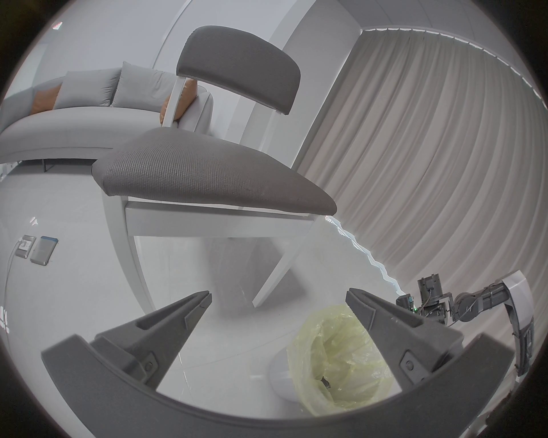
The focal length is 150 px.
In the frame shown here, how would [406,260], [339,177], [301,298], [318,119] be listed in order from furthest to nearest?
[318,119]
[339,177]
[406,260]
[301,298]

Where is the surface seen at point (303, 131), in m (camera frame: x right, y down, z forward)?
(0.394, -1.261, 1.865)

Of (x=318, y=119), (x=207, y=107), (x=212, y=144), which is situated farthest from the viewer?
(x=318, y=119)

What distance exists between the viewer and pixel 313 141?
72.84 inches

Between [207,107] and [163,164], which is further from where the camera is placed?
[207,107]

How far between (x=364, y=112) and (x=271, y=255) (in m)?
1.801

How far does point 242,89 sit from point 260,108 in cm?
140.1

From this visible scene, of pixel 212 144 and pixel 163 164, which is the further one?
pixel 212 144

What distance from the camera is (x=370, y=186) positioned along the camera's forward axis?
4.127ft

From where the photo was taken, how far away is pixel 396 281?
100.4cm

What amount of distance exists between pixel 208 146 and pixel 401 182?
4.693ft

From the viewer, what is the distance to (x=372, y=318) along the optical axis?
2.13 inches

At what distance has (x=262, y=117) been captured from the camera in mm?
1510

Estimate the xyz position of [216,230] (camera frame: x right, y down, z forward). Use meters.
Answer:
(-0.084, 0.014, 0.204)

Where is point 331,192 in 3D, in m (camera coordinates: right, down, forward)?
(0.638, -0.323, 1.611)

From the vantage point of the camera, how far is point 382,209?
1142 millimetres

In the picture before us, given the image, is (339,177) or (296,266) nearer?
(296,266)

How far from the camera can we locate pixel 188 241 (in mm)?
591

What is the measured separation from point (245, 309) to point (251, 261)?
0.758 ft

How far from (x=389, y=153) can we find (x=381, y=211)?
557 millimetres

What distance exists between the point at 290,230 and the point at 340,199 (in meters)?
1.415

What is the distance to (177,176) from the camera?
0.415 feet

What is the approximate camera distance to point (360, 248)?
4.271 feet
